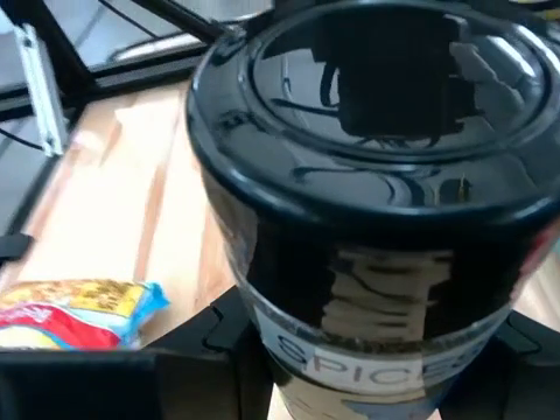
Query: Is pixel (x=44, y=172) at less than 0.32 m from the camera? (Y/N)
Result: N
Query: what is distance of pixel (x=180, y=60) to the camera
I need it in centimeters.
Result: 53.2
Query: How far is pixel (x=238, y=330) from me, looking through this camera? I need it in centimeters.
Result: 6.6
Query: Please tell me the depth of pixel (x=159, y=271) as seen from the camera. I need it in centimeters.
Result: 31.2
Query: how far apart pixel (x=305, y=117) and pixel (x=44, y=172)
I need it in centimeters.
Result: 47.9
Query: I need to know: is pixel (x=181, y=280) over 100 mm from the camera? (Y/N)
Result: Y
